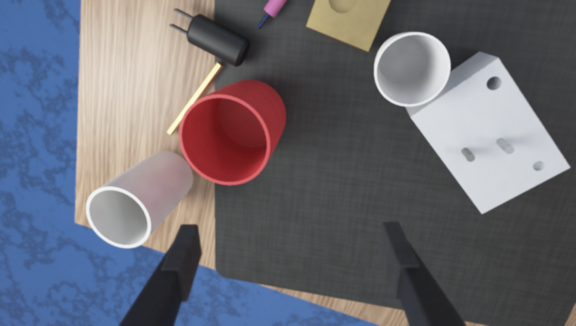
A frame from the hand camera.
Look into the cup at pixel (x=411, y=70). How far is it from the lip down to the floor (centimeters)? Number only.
6
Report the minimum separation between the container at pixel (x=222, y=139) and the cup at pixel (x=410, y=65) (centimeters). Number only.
8
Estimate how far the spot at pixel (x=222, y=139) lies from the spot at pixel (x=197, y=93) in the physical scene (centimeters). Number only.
5
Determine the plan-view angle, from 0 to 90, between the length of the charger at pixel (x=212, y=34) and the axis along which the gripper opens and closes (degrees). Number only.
26
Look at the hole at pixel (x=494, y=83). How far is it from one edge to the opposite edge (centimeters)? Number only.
1
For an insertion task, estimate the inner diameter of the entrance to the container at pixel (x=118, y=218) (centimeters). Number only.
5
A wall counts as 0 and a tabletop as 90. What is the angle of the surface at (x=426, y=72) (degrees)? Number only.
6
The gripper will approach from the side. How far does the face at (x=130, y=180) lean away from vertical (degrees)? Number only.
0
